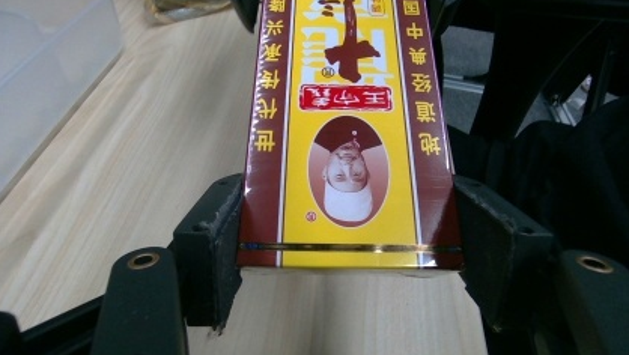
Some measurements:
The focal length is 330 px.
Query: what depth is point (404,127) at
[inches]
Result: 3.8 inches.
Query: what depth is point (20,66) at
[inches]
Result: 6.7 inches.
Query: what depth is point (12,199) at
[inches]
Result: 7.1 inches.
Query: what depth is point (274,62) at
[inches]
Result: 4.2 inches.
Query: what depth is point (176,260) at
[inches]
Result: 2.7 inches.
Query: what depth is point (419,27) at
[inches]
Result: 4.5 inches.
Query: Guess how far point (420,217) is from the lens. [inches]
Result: 3.4 inches.
